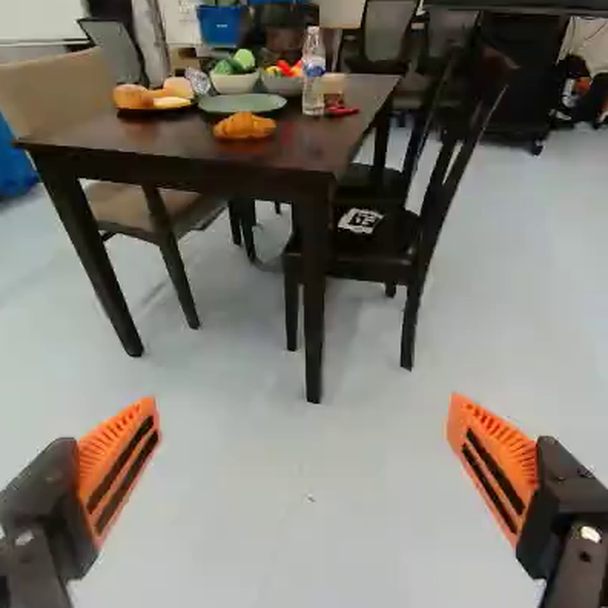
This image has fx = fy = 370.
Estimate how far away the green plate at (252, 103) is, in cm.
105.1
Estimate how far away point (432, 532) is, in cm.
87.0
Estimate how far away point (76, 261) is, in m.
1.78
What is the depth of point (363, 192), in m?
1.35
